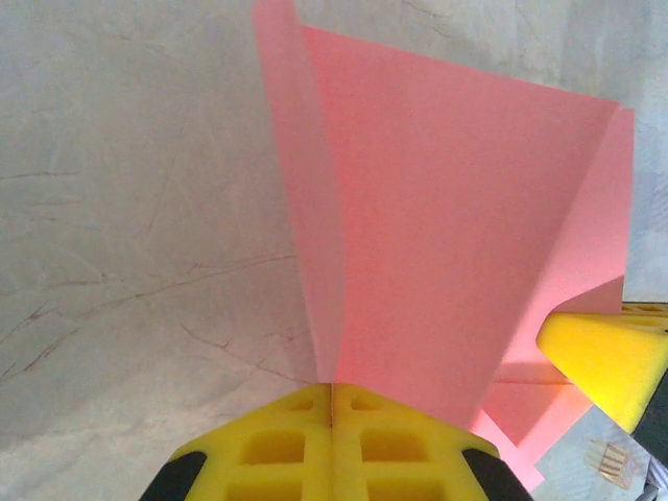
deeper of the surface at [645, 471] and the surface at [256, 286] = The surface at [645, 471]
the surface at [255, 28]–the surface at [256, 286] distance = 3.0 inches
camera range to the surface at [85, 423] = 4.1 inches
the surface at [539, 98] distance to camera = 8.1 inches
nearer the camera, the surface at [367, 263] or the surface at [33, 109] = The surface at [33, 109]
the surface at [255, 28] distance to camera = 4.6 inches
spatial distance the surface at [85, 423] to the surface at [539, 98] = 9.1 inches
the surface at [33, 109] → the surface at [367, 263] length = 4.3 inches
